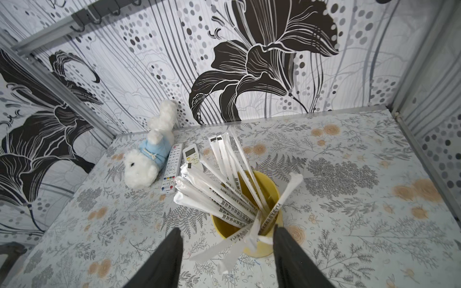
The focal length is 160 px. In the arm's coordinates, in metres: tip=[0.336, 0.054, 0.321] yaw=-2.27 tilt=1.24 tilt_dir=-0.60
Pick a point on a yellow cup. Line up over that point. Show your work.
Yellow cup: at (271, 193)
Going straight down, the gripper lands: below the picture
Offset right in the picture ≈ 0.027 m
Offset up in the picture ≈ 0.113 m
Picture right, in the arm's axes = (cos(yaw), sin(yaw)) = (cos(-2.27), sin(-2.27)) = (-0.644, -0.765)
Picture up, in the arm's axes = (-sin(yaw), cos(yaw)) = (0.765, -0.644)
Move = offset right × picture right + offset up × picture up = 0.027 × (-0.644, -0.765) + 0.113 × (0.765, -0.644) = (0.069, -0.093) m
Target = tip + move = (0.336, 0.054) + (0.069, -0.093) = (0.405, -0.039) m
Distance to move = √(0.069² + (-0.093)²) = 0.116 m
Lined up before moving (within 0.02 m)? 0.116 ≥ 0.02, so no
